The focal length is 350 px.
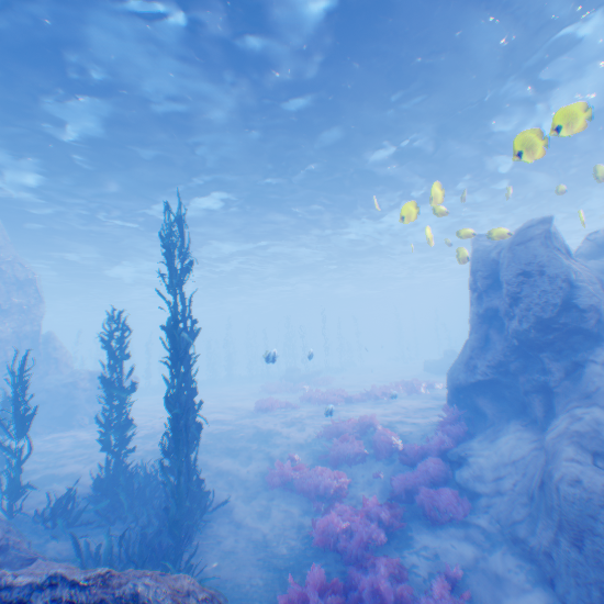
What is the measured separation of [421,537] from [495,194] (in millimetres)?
23162

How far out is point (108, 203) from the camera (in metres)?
20.5

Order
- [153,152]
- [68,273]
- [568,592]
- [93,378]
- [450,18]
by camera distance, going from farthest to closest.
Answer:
[68,273], [93,378], [153,152], [450,18], [568,592]

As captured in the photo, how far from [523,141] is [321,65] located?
372 inches

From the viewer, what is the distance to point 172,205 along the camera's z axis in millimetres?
21606

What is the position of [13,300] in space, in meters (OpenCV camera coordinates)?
(-17.02, -0.15, 20.69)

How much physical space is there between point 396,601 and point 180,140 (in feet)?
54.8

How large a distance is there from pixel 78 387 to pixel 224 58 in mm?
19415

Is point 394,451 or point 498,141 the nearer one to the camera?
point 394,451

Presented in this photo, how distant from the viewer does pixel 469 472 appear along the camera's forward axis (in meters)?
9.75

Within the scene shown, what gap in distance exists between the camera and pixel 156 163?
1668 cm

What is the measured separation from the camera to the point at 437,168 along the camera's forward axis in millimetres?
19765

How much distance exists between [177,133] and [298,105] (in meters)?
5.28

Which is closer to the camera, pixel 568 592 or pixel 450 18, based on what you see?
pixel 568 592

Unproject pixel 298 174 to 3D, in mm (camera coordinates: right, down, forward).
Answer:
(-217, -7075, 18985)

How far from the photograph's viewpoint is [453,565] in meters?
7.94

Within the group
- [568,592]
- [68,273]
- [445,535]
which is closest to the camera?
[568,592]

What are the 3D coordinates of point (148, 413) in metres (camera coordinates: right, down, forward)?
(-10.03, 7.22, 23.35)

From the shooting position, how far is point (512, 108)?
14.9m

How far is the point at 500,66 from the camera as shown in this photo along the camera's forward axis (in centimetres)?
1237

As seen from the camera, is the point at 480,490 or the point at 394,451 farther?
the point at 394,451

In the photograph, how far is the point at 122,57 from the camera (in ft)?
34.8

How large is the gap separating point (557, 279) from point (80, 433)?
21.6 m
